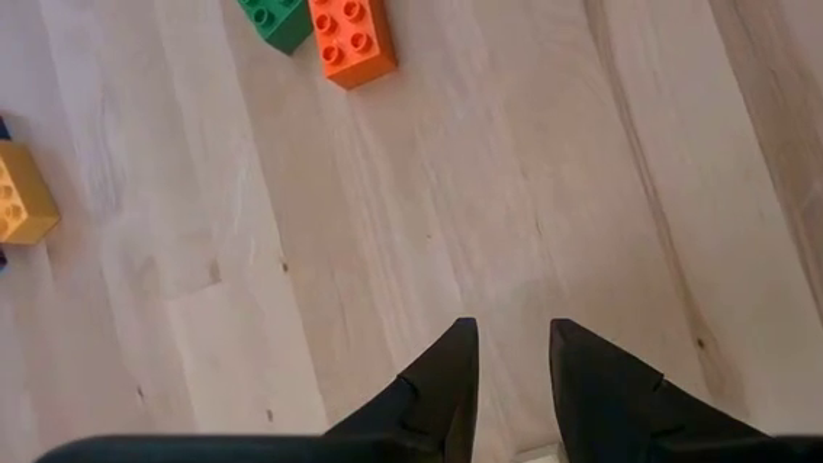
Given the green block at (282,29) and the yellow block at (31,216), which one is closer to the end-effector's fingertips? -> green block
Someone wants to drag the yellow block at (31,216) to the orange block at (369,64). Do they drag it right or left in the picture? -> right
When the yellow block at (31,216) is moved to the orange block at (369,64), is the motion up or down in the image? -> up
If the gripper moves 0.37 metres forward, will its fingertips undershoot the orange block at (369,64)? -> no
